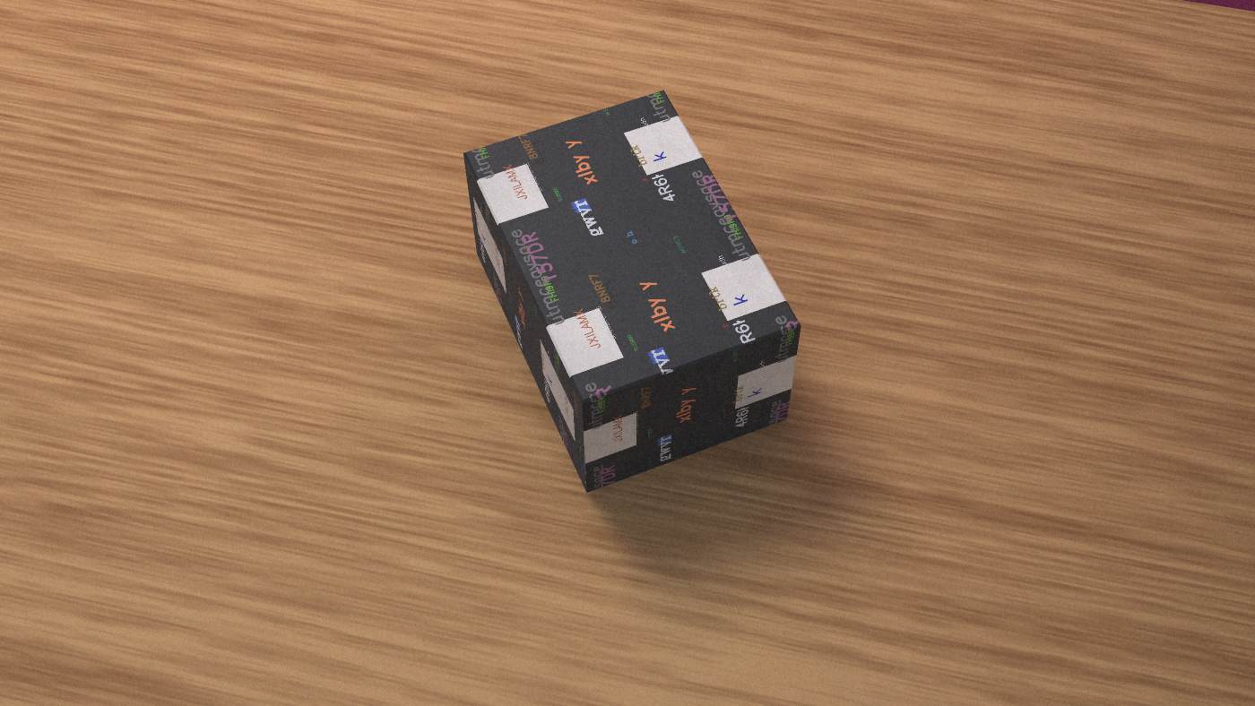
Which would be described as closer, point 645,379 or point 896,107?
point 645,379

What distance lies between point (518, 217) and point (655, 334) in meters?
0.069

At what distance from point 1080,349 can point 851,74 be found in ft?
0.529

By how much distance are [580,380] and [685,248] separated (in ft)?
0.213

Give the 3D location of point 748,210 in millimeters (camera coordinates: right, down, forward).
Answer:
(49, -58, 642)

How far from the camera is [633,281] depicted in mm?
545

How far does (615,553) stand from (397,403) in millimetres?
102

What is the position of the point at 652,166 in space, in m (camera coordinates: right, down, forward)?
(0.009, -0.067, 0.573)

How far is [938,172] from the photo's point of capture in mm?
652

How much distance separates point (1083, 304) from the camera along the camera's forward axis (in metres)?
0.615

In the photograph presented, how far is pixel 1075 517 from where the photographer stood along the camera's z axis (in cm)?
56.4

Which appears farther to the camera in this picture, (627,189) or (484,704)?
(627,189)

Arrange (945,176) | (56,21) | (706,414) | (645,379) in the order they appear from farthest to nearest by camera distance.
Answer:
(56,21) > (945,176) > (706,414) > (645,379)

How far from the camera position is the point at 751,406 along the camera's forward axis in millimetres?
567

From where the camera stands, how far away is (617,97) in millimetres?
676

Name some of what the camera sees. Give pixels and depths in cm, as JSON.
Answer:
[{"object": "box", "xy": [631, 288], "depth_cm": 54.3}]

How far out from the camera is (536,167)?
0.573 m

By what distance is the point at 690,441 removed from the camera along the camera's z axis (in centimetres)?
57.0
